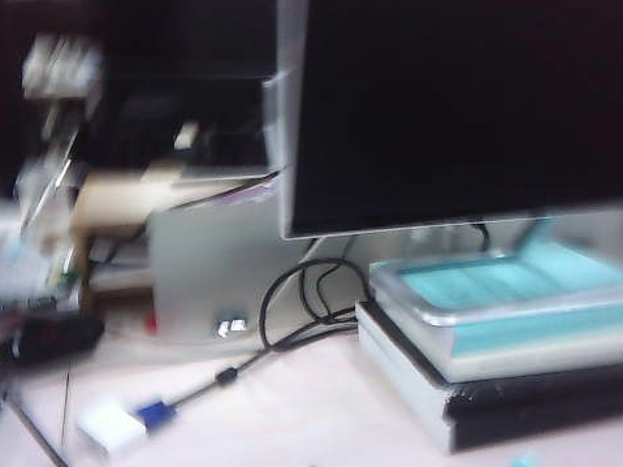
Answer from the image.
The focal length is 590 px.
The camera sees pixel (141, 368) at a depth of 0.627 m.
The distance between the lens and pixel (331, 80) is 0.468 m.
Between pixel (344, 423) and pixel (331, 80), the distance is 0.307 m.
The depth of pixel (449, 50) is 0.493 m.
Relative to the camera, pixel (134, 95) sits at a depth of 0.763 m.
